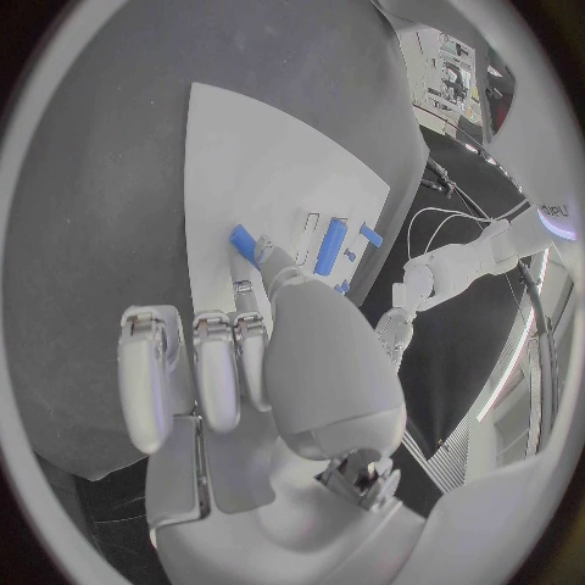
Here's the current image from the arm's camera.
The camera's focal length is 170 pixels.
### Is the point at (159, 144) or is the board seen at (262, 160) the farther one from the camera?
the board seen at (262, 160)

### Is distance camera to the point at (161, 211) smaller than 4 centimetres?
no

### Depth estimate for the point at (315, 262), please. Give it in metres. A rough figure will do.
0.22 metres

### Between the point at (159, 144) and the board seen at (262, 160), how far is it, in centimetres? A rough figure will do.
8 centimetres

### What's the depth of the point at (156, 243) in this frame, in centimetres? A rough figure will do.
9 centimetres

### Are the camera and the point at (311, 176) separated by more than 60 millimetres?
yes

